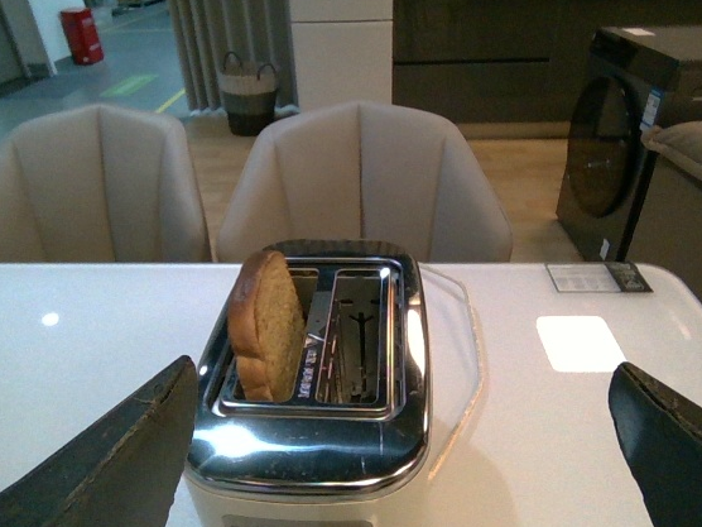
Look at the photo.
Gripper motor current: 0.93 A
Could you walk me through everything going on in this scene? A toaster with a shiny metal top sits on a glossy white table, with a slice of bread tilted in its left slot and the right slot empty. Two dark gripper fingers reach in from the lower left and right edges. Behind the table are pale padded chairs, a basket with dark handles, and a dark front-loading machine on the right.
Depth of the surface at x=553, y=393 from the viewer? The surface at x=553, y=393 appears at a camera distance of 54.1 centimetres.
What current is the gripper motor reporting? The gripper motor is reporting 0.93 A.
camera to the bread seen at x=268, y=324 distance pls The depth of the bread seen at x=268, y=324 is 32.7 centimetres.
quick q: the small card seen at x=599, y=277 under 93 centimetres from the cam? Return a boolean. true
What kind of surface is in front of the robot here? It's a smooth, glossy white tabletop.
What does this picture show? It shows a slice of bread sticking out of a toaster on a white table, seen between two dark gripper fingers, with pale chairs behind.
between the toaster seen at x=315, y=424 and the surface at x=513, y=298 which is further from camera Out of the toaster seen at x=315, y=424 and the surface at x=513, y=298, the one further from the camera is the surface at x=513, y=298.
